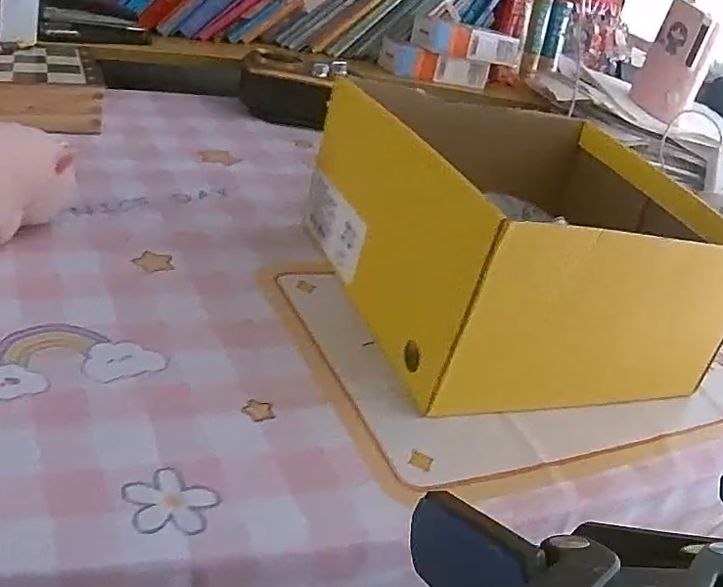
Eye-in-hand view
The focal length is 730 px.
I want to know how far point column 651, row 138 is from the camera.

about 85.5 cm

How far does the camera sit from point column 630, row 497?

about 38.0 cm

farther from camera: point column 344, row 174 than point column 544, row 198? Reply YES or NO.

NO

